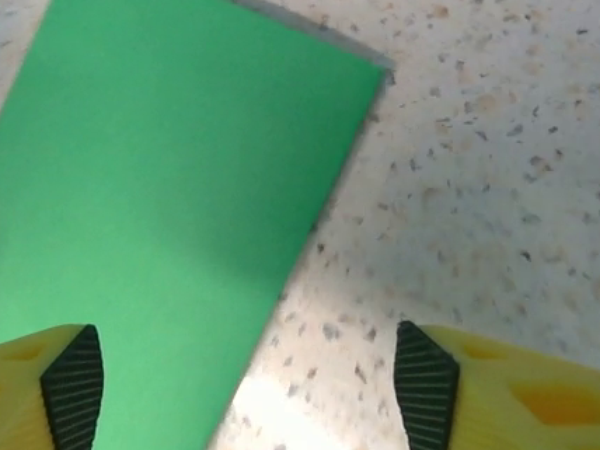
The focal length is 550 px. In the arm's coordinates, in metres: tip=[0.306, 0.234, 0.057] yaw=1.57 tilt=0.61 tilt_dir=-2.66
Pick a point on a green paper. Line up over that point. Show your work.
Green paper: at (173, 136)
Spot straight below the gripper: (309, 298)
Offset right in the picture ≈ -0.034 m
Offset up in the picture ≈ 0.042 m
Picture right, in the arm's axes = (cos(yaw), sin(yaw)) = (cos(1.57), sin(1.57)) = (0.001, 1.000)
Picture up, in the arm's axes = (-sin(yaw), cos(yaw)) = (-1.000, 0.001)
Move = offset right * picture right + offset up * picture up = -0.034 * (0.001, 1.000) + 0.042 * (-1.000, 0.001) = (-0.042, -0.034) m
New position = tip + move = (0.306, 0.234) + (-0.042, -0.034) = (0.264, 0.200) m
Length of the move = sqrt((-0.042)^2 + (-0.034)^2) = 0.054 m
Already lined up (within 0.02 m)? 0.054 >= 0.02, so no
